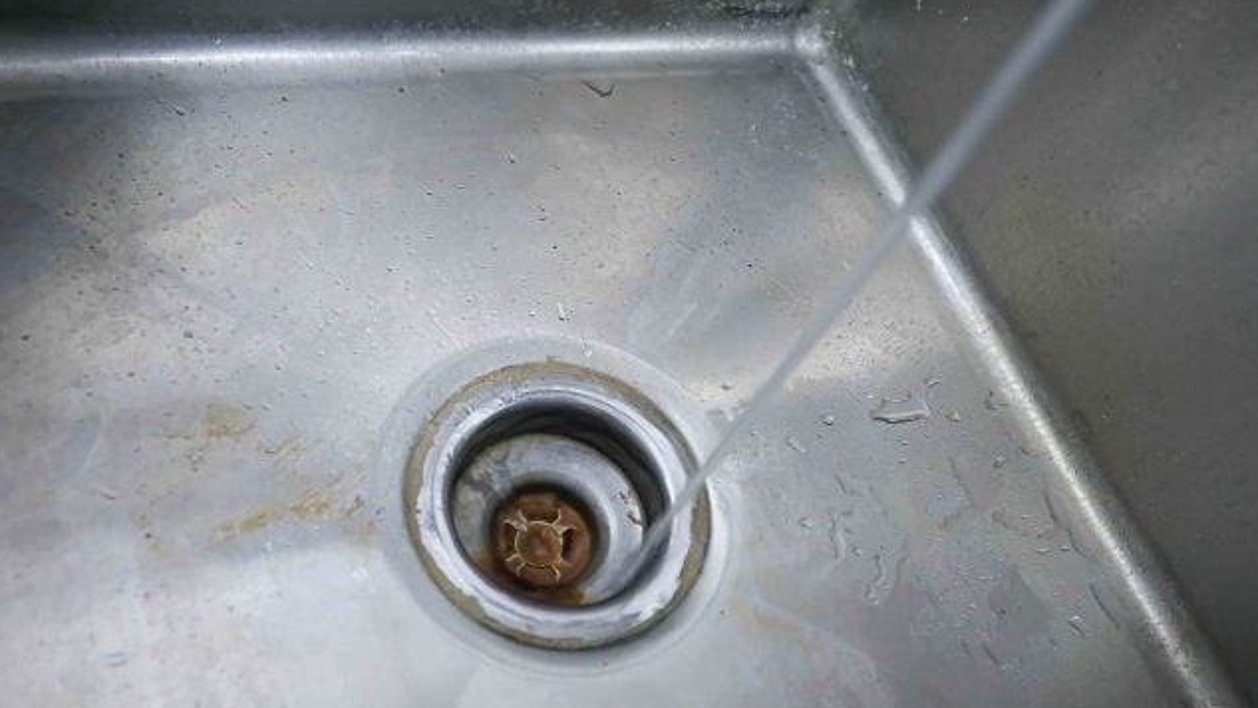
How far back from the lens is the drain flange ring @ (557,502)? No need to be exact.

About 62 cm

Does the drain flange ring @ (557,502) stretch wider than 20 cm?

Nope

